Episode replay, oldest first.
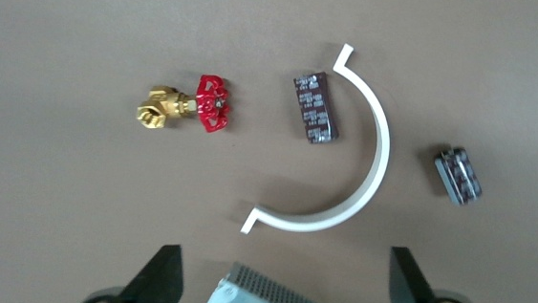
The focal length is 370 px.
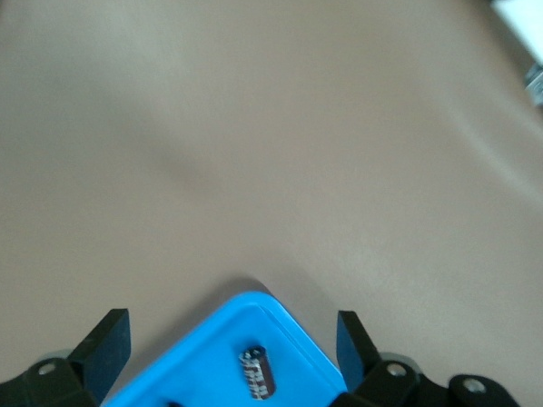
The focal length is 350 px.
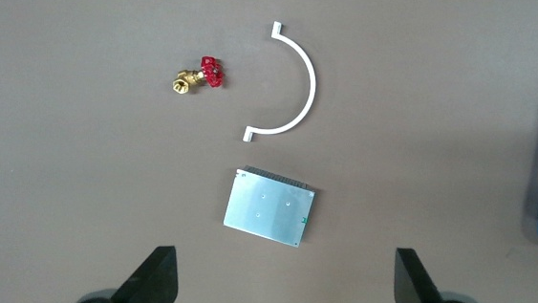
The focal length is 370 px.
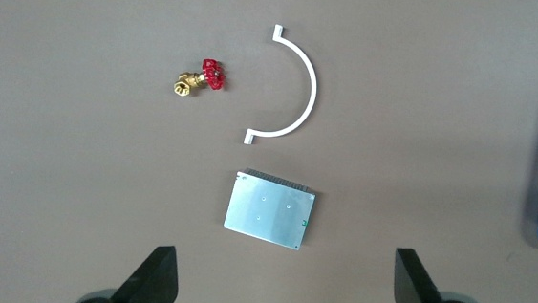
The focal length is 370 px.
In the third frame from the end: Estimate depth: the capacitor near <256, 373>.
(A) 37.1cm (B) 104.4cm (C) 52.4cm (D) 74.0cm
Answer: A
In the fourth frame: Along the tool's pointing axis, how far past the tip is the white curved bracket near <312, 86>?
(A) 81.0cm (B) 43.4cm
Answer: B
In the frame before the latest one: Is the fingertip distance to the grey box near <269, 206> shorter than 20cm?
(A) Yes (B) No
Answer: B
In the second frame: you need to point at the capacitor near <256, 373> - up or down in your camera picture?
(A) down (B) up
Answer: A
